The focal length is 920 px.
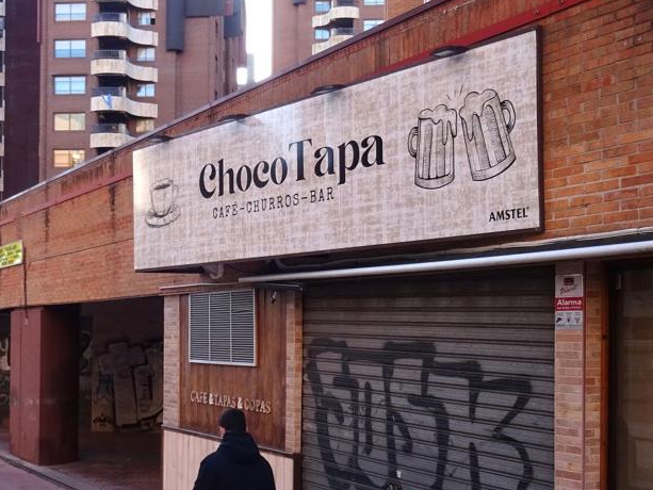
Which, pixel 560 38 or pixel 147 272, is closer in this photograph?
pixel 560 38

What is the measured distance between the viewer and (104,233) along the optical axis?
523 inches

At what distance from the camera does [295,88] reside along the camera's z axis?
9024 millimetres

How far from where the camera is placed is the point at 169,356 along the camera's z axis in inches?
446

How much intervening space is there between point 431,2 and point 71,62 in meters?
56.0

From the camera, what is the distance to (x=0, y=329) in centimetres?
2263

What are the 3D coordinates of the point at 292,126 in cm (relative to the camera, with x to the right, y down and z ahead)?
(-32, -108, 854)

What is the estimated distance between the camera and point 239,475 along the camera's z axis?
5788 mm

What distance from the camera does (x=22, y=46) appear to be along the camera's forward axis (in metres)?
62.3

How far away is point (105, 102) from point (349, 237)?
5259 cm

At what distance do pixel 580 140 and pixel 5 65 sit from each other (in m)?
61.6

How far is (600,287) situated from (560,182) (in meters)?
0.72

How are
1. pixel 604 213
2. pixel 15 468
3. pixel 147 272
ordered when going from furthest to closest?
pixel 15 468, pixel 147 272, pixel 604 213

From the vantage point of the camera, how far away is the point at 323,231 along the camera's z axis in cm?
795

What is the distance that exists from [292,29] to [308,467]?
68497mm

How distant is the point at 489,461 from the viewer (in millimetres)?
6514

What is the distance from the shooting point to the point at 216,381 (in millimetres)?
10124

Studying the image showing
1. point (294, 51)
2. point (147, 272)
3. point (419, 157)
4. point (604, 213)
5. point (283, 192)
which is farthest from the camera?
point (294, 51)

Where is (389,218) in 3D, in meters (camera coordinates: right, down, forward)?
(0.49, -0.20, 7.21)

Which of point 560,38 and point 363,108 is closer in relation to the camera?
point 560,38

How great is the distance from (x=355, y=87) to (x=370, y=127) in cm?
42

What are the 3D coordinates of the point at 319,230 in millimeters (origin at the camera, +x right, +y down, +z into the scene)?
(-68, -120, 8006)

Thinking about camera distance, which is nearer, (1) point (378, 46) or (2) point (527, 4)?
(2) point (527, 4)
